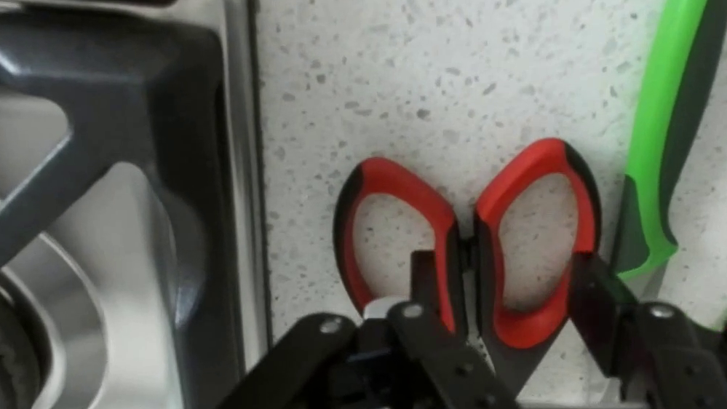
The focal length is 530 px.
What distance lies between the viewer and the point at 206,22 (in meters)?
0.150

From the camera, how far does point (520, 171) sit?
17.0cm

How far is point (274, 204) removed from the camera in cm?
18.8

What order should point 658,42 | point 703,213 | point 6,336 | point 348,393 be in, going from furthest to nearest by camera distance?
point 6,336
point 703,213
point 658,42
point 348,393

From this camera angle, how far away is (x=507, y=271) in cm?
19.8

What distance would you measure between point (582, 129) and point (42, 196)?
15.8 centimetres

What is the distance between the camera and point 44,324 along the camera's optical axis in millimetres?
233

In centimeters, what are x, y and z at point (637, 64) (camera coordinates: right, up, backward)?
(8.6, 4.4, -16.5)

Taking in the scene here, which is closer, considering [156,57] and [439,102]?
[156,57]

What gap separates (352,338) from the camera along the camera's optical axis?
11.9 cm

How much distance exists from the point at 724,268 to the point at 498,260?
0.093 metres

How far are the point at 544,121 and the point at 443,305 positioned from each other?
73mm

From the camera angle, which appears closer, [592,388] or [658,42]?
[658,42]

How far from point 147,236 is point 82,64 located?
10.7cm

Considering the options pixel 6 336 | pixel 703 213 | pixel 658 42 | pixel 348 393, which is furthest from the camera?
pixel 6 336

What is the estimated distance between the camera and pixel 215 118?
0.496 feet

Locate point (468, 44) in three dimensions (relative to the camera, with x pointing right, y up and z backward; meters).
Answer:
(0.032, 0.049, -0.163)

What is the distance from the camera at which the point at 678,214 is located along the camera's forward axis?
0.614ft

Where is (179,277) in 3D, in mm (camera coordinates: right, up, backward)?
(-53, -22, -160)

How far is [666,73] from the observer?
15.3cm

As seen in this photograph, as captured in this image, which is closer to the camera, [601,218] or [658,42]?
[658,42]

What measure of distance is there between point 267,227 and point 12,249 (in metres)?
0.073

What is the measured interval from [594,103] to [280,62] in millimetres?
101
